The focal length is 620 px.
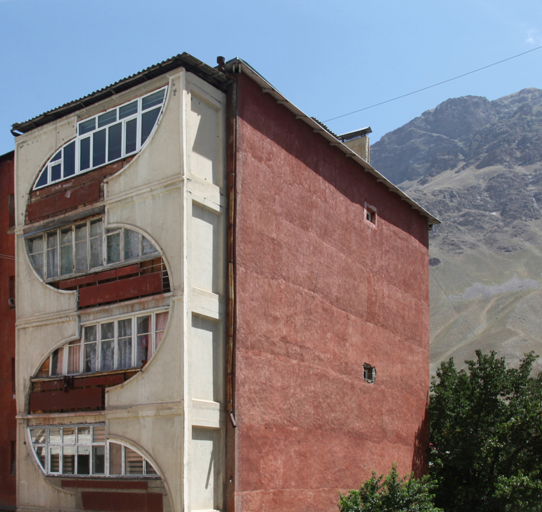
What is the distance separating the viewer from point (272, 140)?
66.2 feet

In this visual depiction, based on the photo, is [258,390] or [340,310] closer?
[258,390]

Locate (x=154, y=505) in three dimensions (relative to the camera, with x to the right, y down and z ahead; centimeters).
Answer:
(-298, 639, 1582)

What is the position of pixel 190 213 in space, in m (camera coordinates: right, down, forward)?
(-2.23, -1.19, 17.11)

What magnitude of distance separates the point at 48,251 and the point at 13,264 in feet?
8.44

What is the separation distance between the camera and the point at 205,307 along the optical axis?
17.1 m

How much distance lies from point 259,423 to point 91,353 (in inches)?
214

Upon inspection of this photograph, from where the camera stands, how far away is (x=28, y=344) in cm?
1992

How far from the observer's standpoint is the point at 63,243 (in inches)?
787

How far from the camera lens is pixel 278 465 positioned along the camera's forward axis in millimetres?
18250

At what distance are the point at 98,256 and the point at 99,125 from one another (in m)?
4.17

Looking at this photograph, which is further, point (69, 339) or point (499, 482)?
point (499, 482)

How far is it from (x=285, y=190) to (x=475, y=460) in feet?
47.3

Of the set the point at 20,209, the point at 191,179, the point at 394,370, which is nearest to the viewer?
the point at 191,179

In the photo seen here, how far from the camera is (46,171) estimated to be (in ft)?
68.3

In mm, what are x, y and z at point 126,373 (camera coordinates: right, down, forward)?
(-4061, 3294, 17297)

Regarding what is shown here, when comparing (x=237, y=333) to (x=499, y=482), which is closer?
(x=237, y=333)

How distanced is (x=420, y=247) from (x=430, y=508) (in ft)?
47.9

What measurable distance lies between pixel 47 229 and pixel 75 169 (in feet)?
7.26

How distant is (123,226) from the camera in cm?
1827

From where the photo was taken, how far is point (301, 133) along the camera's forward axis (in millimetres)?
21766

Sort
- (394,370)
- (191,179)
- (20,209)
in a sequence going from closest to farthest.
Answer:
(191,179)
(20,209)
(394,370)

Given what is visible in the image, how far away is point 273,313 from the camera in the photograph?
755 inches
